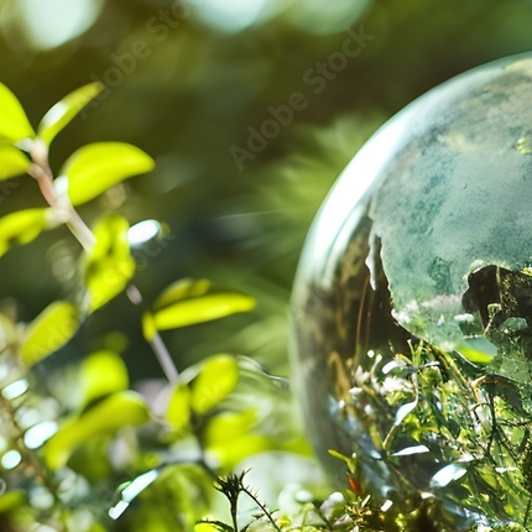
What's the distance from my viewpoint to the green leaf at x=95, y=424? The green leaf at x=95, y=424 sits about 259 mm away.
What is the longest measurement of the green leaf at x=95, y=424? 18 mm or so.
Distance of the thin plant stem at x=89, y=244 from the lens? Roughly 263 mm.
